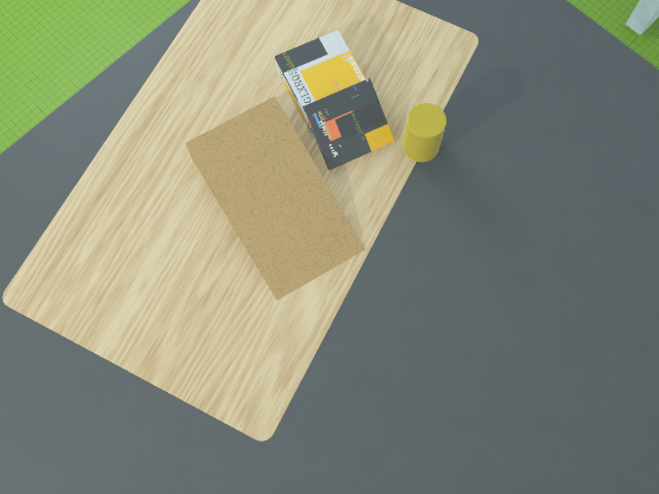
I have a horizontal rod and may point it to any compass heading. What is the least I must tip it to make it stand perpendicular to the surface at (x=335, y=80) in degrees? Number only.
90
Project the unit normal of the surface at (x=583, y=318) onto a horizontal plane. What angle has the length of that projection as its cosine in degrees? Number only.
90
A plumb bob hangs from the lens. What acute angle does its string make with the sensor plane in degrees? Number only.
71
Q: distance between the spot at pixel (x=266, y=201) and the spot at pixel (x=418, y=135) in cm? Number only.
19
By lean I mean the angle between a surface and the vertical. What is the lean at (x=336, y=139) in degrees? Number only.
61
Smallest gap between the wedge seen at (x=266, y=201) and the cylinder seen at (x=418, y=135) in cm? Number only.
11
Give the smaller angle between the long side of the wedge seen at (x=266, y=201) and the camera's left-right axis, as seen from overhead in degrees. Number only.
59
